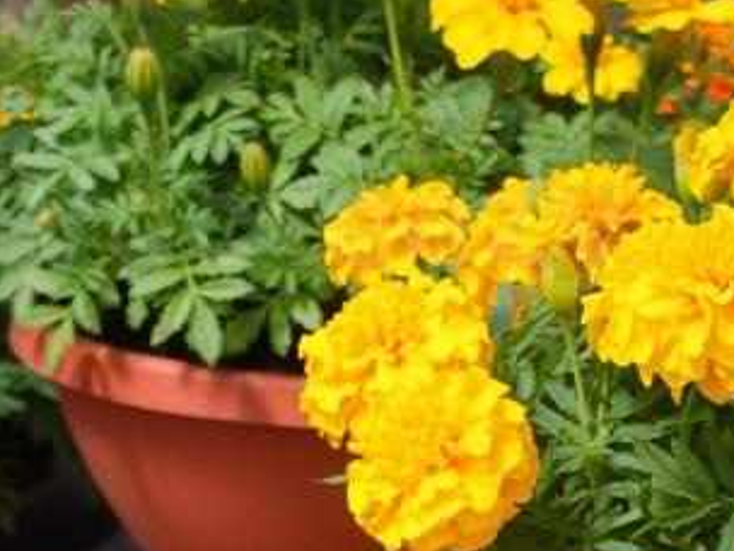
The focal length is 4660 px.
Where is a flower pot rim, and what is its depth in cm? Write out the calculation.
Position in the image: (165, 380)
Edges: (15, 351), (310, 421)
Size in pixels = sqrt((310 - 15)^2 + (421 - 351)^2) = 303 px
Actual size ≈ 9.8 cm
Distance from the camera = focal length * actual size / size in pixels = 4660 * 9.8 / 303 = 150.7 cm
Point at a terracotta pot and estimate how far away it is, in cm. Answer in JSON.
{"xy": [216, 484], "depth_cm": 153.1}
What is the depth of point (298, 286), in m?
1.490
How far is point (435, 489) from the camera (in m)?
1.208
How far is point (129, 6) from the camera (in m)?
1.505
